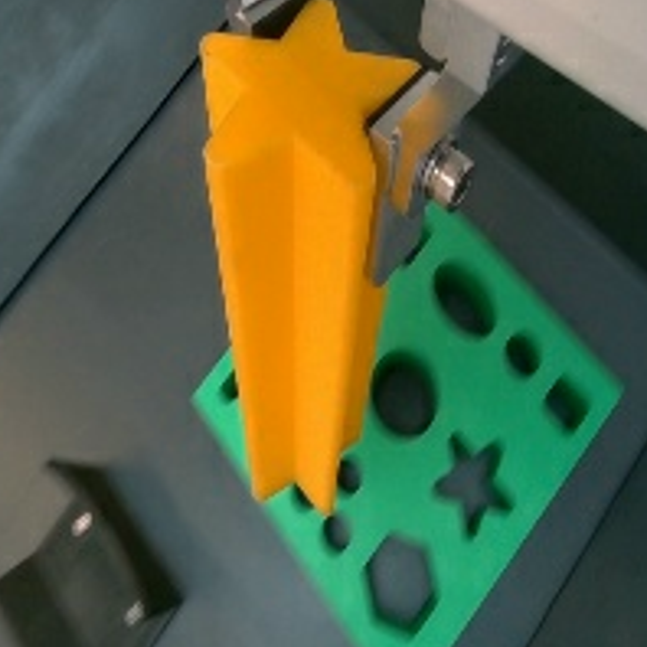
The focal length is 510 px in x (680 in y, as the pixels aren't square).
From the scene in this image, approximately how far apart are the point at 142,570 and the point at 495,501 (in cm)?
27.6

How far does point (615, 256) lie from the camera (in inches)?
17.40

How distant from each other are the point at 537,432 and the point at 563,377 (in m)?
0.040

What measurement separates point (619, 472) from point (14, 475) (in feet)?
1.714

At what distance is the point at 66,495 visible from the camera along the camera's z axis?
0.457m

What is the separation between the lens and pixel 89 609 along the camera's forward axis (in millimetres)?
428

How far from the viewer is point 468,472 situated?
1.343 ft

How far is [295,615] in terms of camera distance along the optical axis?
0.416m

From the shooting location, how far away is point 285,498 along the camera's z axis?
0.386 meters

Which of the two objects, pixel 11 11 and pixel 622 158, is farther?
pixel 11 11

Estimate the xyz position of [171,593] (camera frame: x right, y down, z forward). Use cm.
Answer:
(-12.3, 16.4, 41.4)

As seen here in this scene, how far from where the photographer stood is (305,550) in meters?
0.377

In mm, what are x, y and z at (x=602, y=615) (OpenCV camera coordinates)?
(194, 153, 365)

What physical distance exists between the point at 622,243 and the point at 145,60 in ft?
1.529

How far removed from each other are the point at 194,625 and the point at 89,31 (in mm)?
424

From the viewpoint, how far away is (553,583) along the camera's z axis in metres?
0.399

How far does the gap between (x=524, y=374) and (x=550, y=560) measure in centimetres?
10.8

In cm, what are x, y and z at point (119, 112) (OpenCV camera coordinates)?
(-20.8, -16.1, 50.5)

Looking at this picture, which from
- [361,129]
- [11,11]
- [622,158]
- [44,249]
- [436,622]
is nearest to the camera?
[361,129]

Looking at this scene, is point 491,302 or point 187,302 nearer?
point 491,302

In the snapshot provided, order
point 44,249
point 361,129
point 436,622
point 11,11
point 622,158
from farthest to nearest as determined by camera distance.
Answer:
1. point 44,249
2. point 11,11
3. point 622,158
4. point 436,622
5. point 361,129

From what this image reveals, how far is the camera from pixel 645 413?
1.363 feet

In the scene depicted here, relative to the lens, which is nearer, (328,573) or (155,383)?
(328,573)
